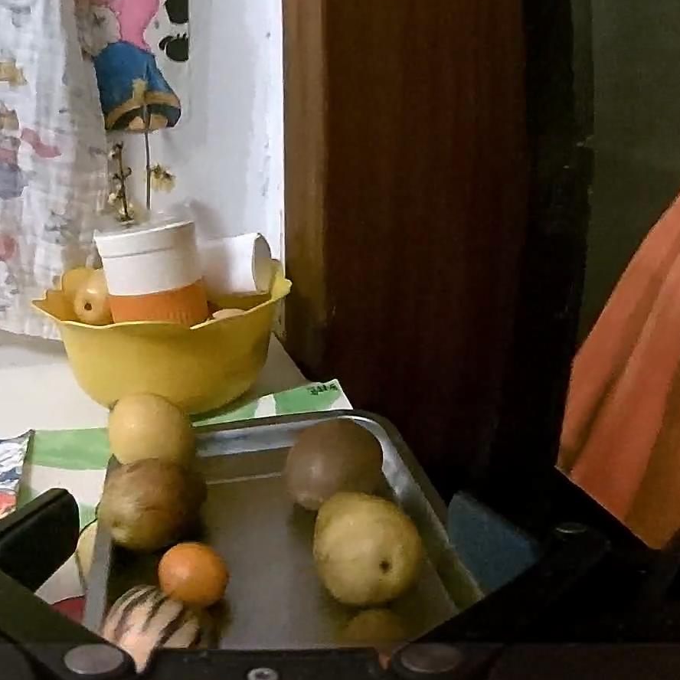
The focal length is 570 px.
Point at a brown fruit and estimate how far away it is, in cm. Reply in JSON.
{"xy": [335, 456], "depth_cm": 32.9}
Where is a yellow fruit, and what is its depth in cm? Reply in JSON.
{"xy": [143, 424], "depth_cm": 35.7}
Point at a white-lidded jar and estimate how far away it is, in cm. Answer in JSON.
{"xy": [152, 266], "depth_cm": 42.1}
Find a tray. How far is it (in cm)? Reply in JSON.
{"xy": [276, 604], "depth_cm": 27.4}
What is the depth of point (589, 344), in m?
0.449
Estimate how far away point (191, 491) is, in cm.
31.3
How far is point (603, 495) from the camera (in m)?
0.446
